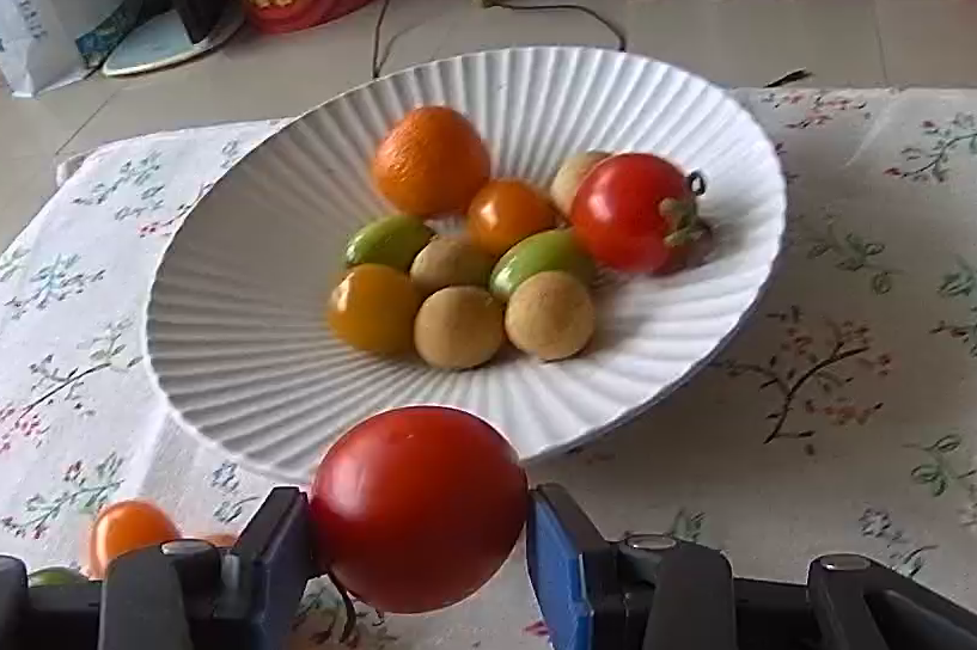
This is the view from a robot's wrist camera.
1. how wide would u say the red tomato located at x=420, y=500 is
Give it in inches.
1.3 in
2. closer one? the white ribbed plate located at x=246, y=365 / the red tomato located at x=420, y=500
the red tomato
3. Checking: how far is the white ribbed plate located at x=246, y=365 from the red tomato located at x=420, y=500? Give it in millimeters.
148 mm
